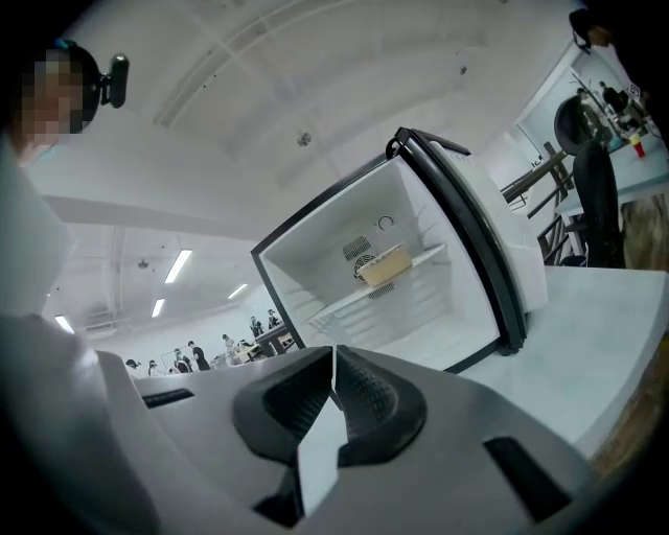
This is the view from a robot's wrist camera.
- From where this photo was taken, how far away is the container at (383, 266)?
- It's roughly 28.9 centimetres from the lens.
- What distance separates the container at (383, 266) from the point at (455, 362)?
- Estimated: 23.4 centimetres.
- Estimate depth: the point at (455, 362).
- Estimated at 23.1 centimetres.
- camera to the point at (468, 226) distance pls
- It's about 20.2 centimetres away.
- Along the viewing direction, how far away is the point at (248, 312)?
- Depth: 484.8 centimetres.
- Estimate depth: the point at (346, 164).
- It's about 296.4 centimetres away.
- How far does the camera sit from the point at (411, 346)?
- 36.6 centimetres from the camera.
